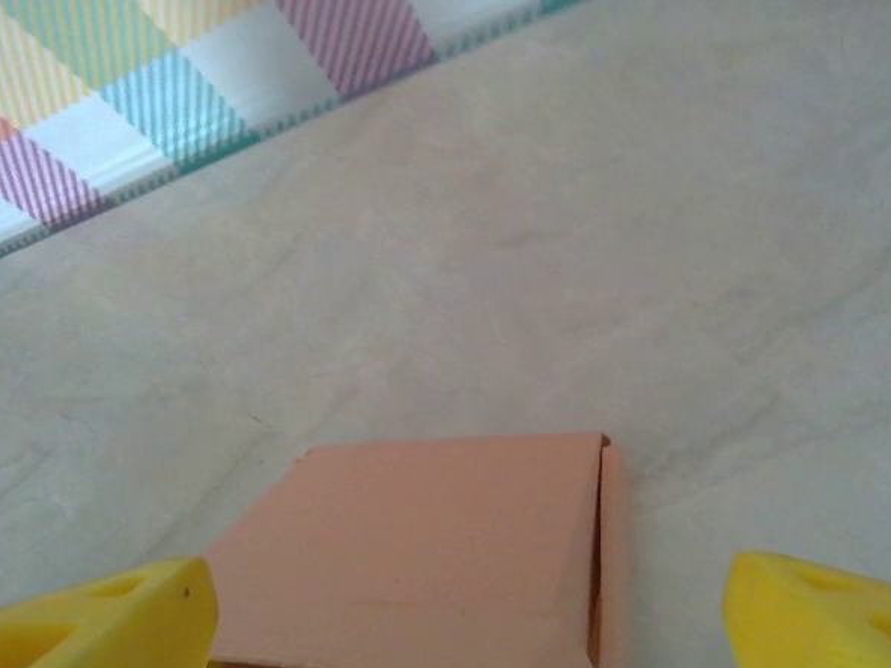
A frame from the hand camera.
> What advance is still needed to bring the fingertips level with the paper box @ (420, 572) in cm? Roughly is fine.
7
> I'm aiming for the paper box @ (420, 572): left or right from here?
left
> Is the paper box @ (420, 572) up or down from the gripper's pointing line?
down
